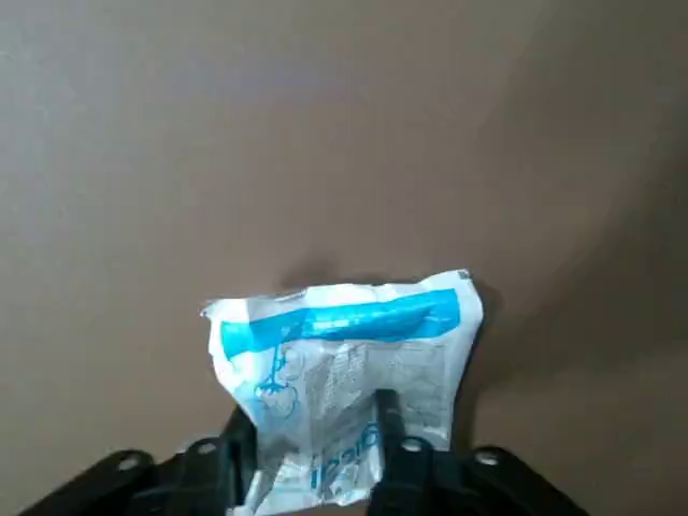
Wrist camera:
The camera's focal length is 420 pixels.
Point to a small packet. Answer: 342,376
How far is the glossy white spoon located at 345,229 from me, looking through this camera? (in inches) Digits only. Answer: not in this picture
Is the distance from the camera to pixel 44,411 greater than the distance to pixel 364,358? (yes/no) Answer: yes
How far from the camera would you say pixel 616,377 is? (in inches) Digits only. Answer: 6.5
